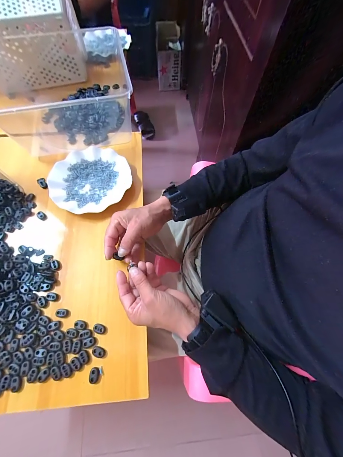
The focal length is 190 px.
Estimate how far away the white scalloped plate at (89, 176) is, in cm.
45.7
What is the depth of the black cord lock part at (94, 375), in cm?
31.3
